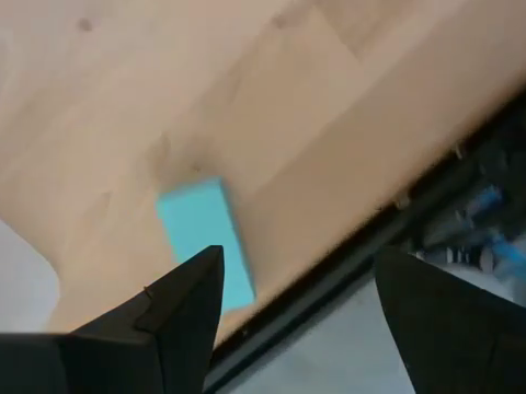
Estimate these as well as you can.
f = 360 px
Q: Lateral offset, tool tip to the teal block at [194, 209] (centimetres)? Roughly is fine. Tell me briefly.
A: 4 centimetres to the left, roughly.
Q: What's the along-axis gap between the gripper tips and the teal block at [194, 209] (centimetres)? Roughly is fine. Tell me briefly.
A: Looks like 6 centimetres.
